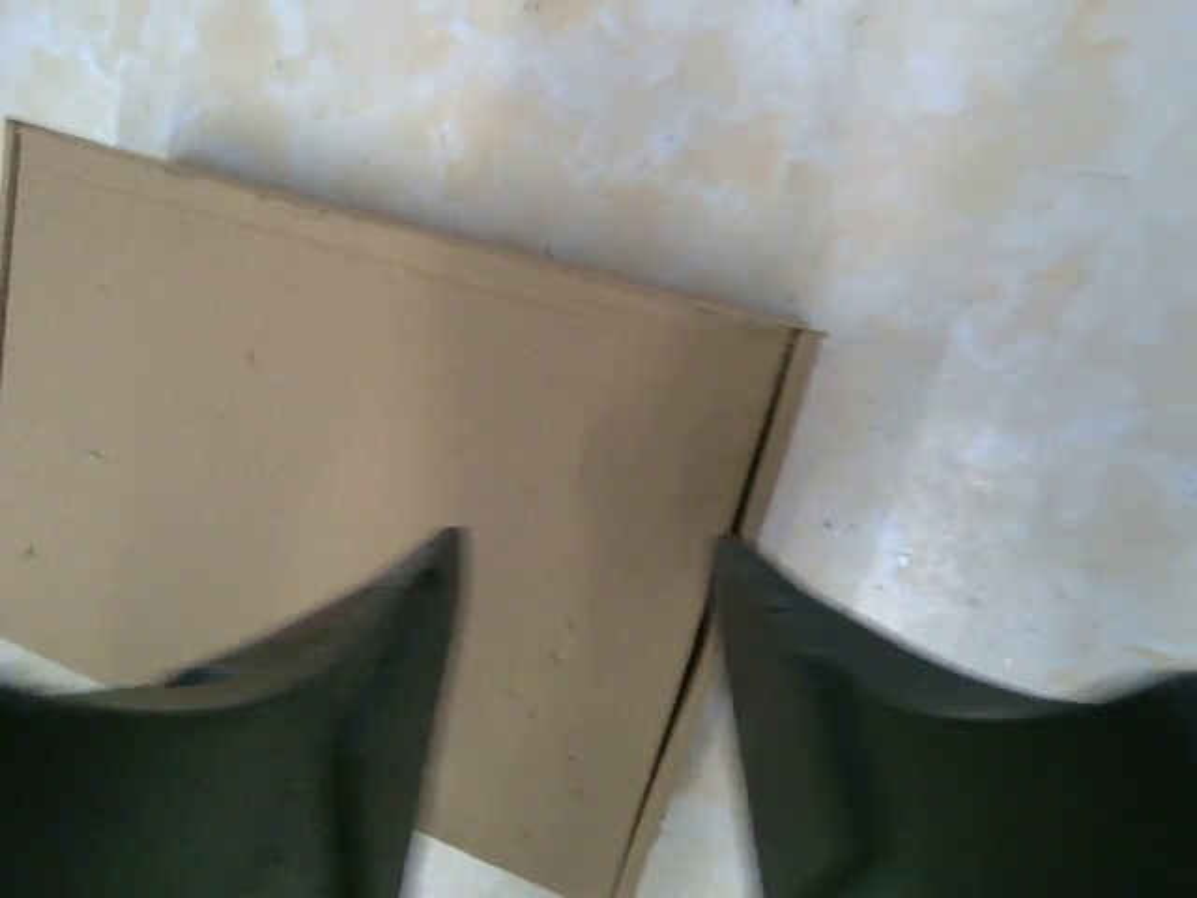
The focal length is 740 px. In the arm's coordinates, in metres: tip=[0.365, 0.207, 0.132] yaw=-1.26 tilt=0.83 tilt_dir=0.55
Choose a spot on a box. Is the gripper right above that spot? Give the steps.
Box: at (374, 466)
Spot straight below the gripper: (630, 515)
Error right in the picture ~ -0.079 m
Error up in the picture ~ 0.011 m
Picture right, in the arm's axes = (cos(yaw), sin(yaw)) = (cos(-1.26), sin(-1.26)) = (0.306, -0.952)
Picture up, in the arm's axes = (-sin(yaw), cos(yaw)) = (0.952, 0.306)
Move = error right * picture right + error up * picture up = -0.079 * (0.306, -0.952) + 0.011 * (0.952, 0.306) = (-0.014, 0.079) m
Target = tip + move = (0.365, 0.207) + (-0.014, 0.079) = (0.351, 0.286) m
Distance to move = sqrt((-0.014)**2 + 0.079**2) = 0.080 m
Lined up (within 0.02 m)? 0.080 >= 0.02, so no
